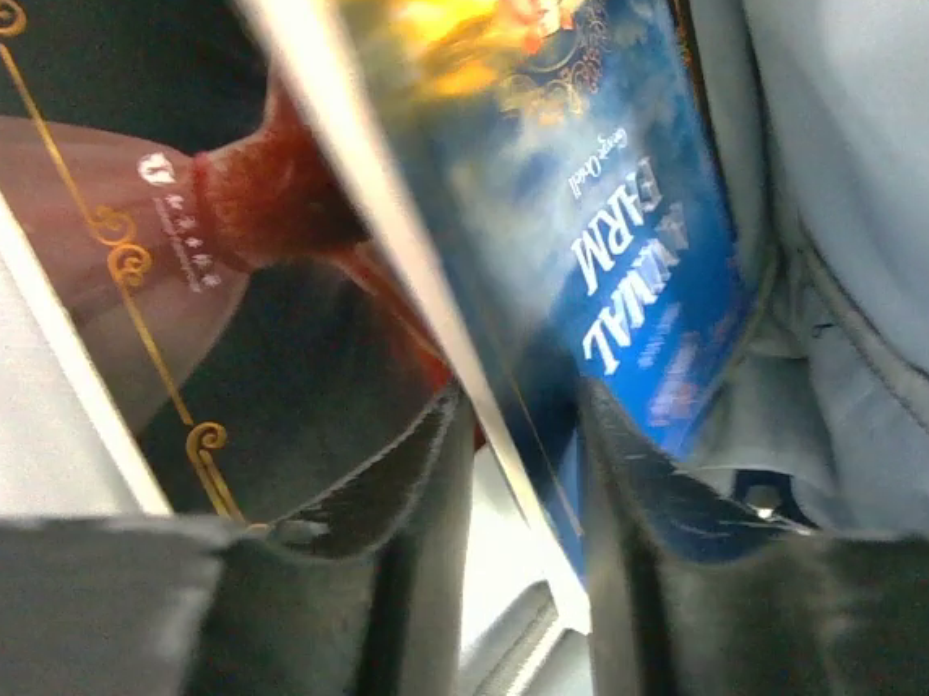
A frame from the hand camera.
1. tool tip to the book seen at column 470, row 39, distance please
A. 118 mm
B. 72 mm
B
